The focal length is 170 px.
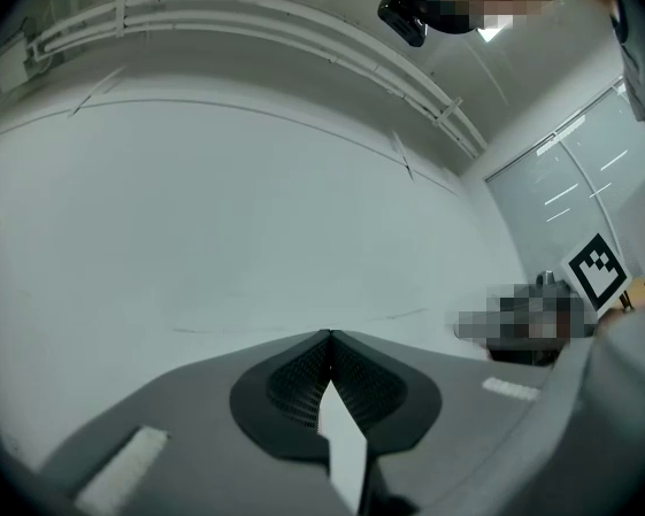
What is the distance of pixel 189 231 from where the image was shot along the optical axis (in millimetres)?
461

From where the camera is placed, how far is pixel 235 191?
56.5 centimetres

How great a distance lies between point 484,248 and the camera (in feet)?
4.896

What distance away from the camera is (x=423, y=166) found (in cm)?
148.2

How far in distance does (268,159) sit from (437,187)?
1.496 meters

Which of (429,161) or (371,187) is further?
(429,161)

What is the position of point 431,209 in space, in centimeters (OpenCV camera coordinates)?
(81.8, -35.8, 114.2)

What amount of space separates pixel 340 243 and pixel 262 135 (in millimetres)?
644

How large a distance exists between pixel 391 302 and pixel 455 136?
216.5cm

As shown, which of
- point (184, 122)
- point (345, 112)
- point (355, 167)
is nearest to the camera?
point (184, 122)

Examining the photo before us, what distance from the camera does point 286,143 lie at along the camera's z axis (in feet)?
2.461

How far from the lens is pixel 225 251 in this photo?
49.5 cm

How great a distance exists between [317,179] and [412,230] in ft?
1.981

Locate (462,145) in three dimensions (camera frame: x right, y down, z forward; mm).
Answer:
(1749, -1396, 1555)

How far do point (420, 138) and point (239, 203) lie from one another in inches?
97.08

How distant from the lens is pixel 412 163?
1.274m

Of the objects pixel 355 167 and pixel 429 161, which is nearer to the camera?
pixel 355 167

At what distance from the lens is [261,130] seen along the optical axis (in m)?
0.712

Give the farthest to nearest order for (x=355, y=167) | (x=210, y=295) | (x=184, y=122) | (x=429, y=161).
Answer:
(x=429, y=161)
(x=355, y=167)
(x=184, y=122)
(x=210, y=295)

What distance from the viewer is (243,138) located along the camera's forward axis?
0.653 m

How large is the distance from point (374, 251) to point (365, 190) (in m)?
0.351

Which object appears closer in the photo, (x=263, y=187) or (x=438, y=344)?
(x=263, y=187)

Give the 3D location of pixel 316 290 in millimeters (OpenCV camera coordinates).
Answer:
(-19, 108, 577)
